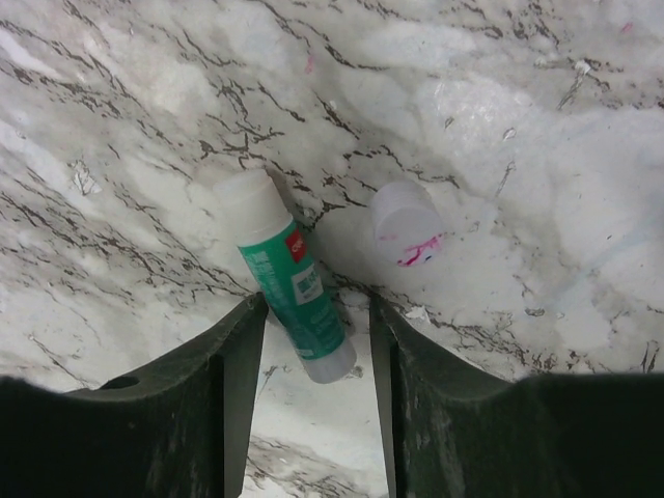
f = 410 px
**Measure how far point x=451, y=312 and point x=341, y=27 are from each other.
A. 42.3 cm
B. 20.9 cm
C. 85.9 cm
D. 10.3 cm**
D.

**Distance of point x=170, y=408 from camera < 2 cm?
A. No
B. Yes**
A.

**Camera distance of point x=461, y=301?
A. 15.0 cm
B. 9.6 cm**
A.

